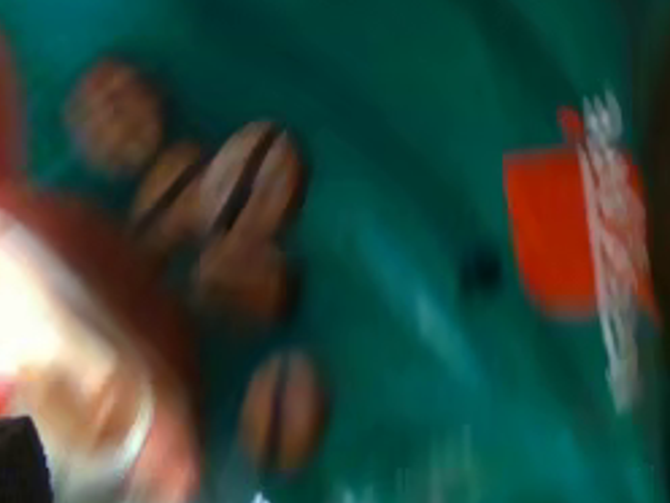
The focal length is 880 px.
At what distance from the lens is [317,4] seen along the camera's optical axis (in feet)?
0.295

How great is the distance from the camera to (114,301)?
102mm

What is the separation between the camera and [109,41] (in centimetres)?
9.4

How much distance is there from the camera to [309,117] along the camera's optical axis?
0.093 metres

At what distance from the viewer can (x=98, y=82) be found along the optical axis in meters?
0.096

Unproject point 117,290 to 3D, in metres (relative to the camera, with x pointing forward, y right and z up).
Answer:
(0.101, -0.022, -0.004)

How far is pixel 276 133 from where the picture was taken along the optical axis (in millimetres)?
94

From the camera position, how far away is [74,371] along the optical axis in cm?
13.2

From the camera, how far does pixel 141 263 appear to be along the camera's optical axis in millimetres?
100

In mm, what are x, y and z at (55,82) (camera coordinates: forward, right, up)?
(97, -28, 18)

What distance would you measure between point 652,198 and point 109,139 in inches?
4.46

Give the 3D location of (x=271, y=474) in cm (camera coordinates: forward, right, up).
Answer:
(10.7, -0.6, -2.5)

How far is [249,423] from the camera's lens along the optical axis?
106 millimetres
